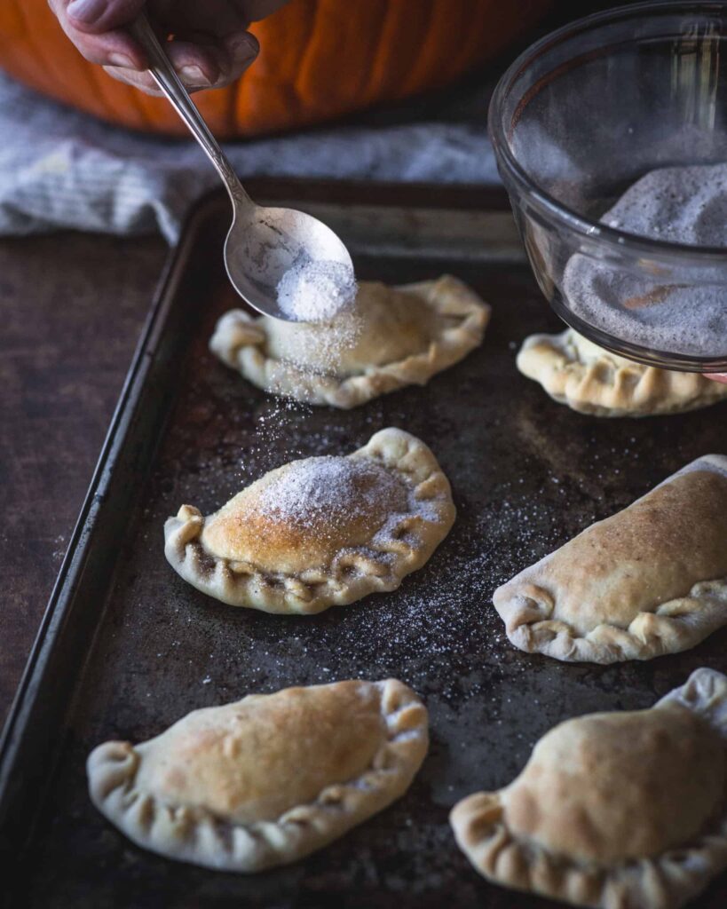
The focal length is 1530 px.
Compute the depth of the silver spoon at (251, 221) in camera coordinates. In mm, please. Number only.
575

